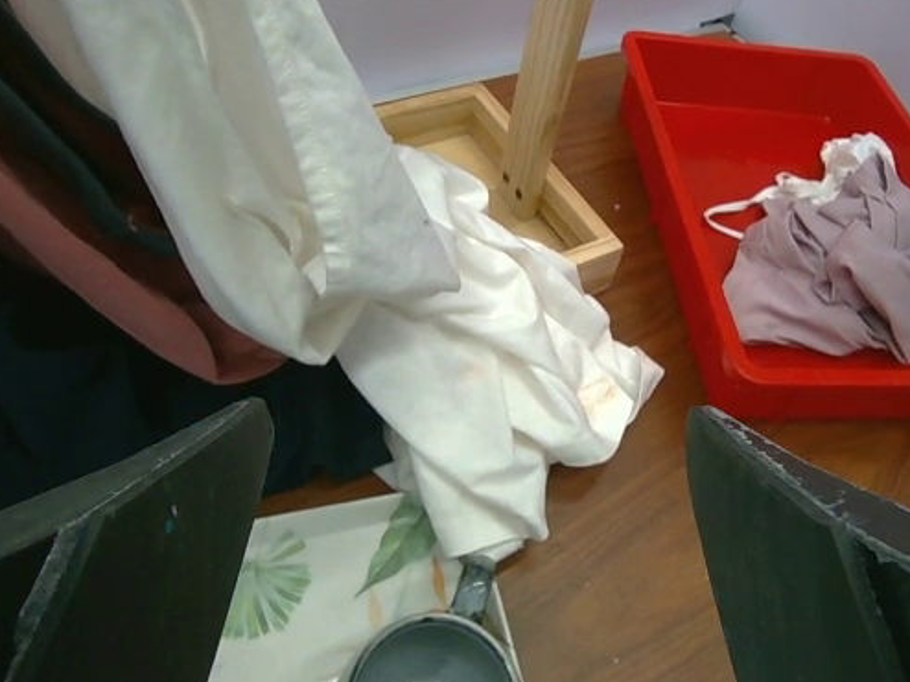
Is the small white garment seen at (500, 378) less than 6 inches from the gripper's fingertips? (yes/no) no
